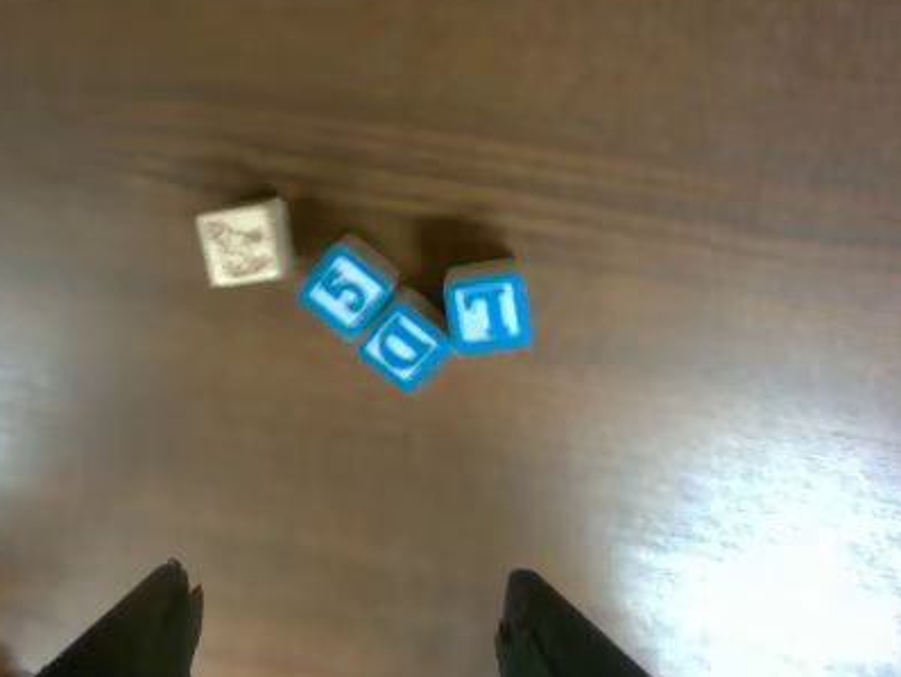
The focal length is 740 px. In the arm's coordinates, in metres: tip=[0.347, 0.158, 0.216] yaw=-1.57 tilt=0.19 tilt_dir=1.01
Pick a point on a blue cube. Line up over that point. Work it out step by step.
Blue cube: pixel (487, 302)
Going straight down, the gripper lands at: (434, 246)
Gap right in the picture ≈ 0.023 m
Gap up in the picture ≈ -0.013 m
Picture right, in the arm's axes = (cos(yaw), sin(yaw)) = (cos(-1.57), sin(-1.57)) = (0.001, -1.000)
Picture up, in the arm's axes = (-sin(yaw), cos(yaw)) = (1.000, 0.001)
Move = gap right × picture right + gap up × picture up = 0.023 × (0.001, -1.000) + (-0.013) × (1.000, 0.001) = (-0.013, -0.023) m
New position = tip + move = (0.347, 0.158) + (-0.013, -0.023) = (0.334, 0.135) m
Distance to move = √((-0.013)² + (-0.023)²) = 0.026 m
Lined up to begin with (within 0.02 m)? 0.026 ≥ 0.02, so no
